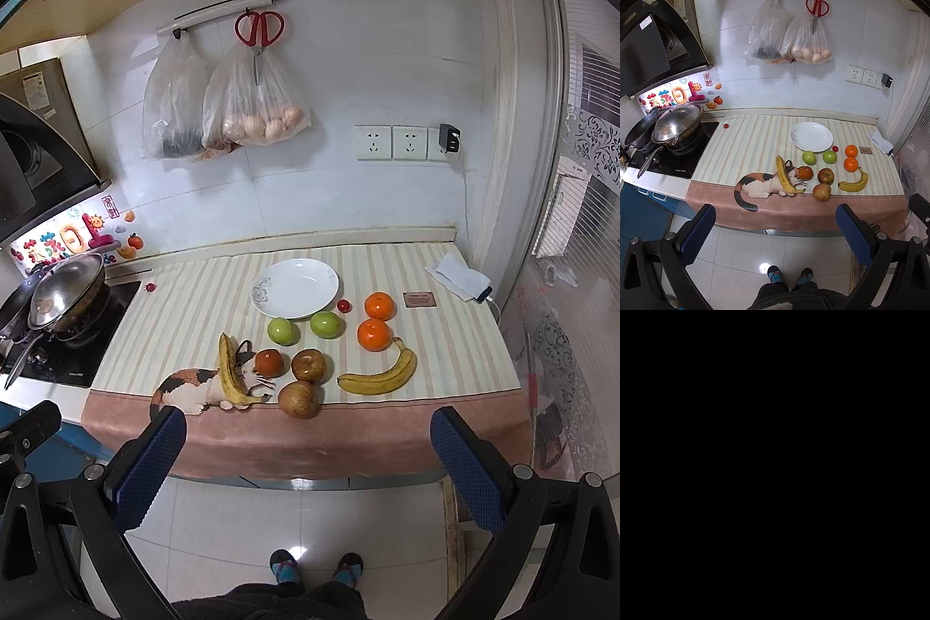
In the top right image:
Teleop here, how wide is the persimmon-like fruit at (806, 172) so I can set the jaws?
62mm wide.
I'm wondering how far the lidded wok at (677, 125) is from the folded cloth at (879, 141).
Estimated: 1037mm.
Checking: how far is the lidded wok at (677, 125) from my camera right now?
It's about 561mm away.
